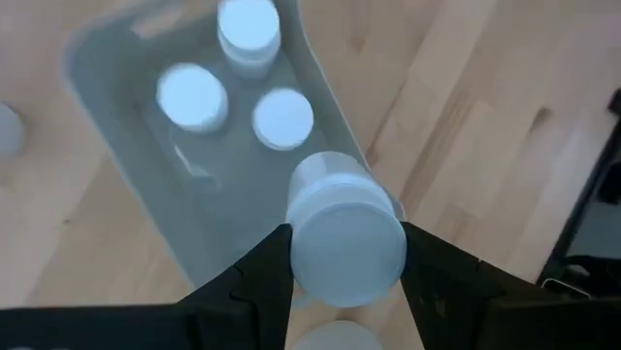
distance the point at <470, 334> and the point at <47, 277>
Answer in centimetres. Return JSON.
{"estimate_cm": 30.1}
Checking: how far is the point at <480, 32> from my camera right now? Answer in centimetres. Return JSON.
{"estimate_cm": 31.0}
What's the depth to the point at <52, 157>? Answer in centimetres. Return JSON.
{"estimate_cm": 23.9}
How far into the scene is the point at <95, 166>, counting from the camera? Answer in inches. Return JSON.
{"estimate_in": 9.6}
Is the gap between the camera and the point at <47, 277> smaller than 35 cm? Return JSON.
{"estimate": true}
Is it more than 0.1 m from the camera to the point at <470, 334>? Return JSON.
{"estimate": false}
